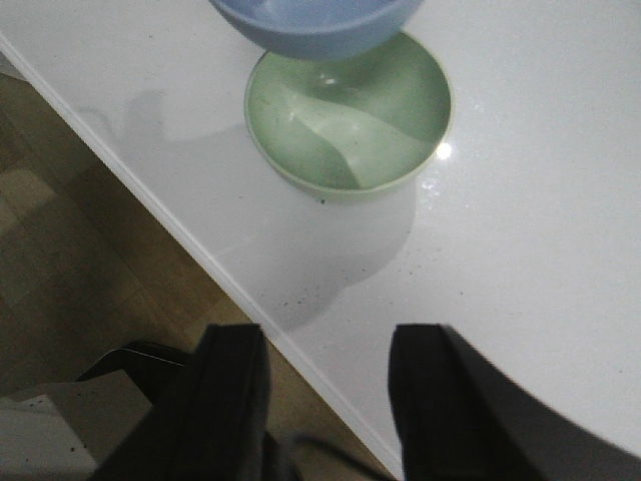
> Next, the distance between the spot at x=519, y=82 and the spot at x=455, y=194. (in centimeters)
11.0
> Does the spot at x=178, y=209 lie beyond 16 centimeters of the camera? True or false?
True
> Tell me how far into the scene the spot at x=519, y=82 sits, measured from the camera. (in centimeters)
37.9
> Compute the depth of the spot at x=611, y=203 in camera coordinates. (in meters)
0.337
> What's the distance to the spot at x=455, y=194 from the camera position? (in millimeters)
346
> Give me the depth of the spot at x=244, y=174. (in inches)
14.2
